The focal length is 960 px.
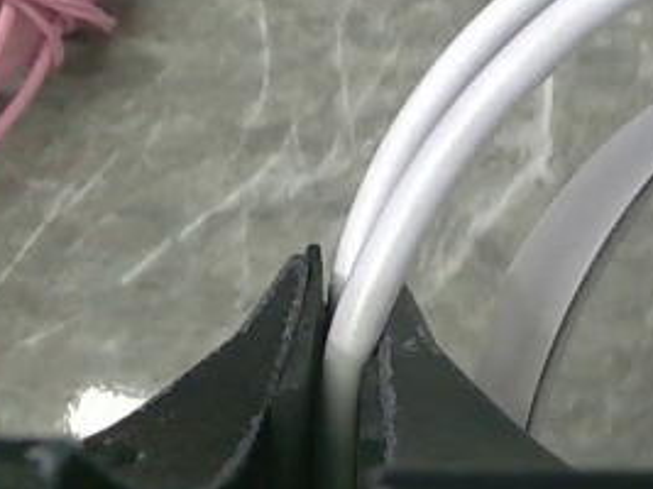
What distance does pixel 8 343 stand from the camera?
39.3cm

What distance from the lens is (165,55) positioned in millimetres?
428

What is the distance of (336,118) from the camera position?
40.9 cm

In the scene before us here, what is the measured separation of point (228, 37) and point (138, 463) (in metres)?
0.372

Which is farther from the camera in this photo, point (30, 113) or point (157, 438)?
point (30, 113)

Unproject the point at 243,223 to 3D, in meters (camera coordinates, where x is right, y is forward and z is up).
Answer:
(-0.034, 0.398, 0.009)

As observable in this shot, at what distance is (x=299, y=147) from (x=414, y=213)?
0.973 ft

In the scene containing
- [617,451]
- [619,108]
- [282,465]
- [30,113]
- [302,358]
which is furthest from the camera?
[30,113]

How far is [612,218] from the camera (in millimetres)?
133

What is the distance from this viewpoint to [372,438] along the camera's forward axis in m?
0.082

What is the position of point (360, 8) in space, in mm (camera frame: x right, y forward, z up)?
(16, 424, 106)

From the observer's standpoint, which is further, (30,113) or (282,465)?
(30,113)

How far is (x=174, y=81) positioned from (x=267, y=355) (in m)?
0.337

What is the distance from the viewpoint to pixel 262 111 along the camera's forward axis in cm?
41.3

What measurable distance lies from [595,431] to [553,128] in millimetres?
125

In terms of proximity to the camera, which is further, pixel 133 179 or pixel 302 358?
pixel 133 179

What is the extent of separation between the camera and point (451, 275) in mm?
382

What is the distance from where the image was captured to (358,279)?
0.368 ft

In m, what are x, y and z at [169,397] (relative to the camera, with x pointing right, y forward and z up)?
(-0.014, 0.091, -0.014)

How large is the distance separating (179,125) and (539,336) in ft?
0.998

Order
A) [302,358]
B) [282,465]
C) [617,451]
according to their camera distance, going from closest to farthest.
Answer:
[282,465]
[302,358]
[617,451]

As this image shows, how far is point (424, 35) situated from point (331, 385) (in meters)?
0.341

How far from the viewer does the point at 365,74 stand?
1.357ft
